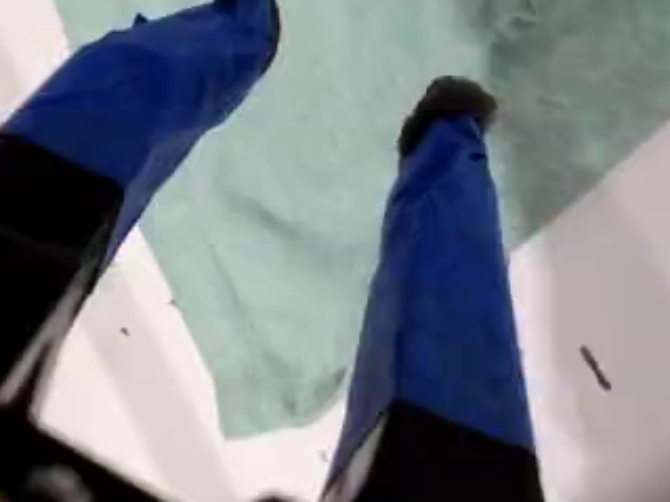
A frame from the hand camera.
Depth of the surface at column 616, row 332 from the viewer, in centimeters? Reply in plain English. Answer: Relative to the camera, the surface at column 616, row 332 sits at a depth of 31.9 centimeters.
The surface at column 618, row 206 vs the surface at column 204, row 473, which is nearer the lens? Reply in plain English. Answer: Of the surface at column 618, row 206 and the surface at column 204, row 473, the shallower in depth is the surface at column 618, row 206.
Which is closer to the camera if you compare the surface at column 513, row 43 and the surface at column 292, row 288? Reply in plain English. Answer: Out of the surface at column 513, row 43 and the surface at column 292, row 288, closest to the camera is the surface at column 513, row 43.
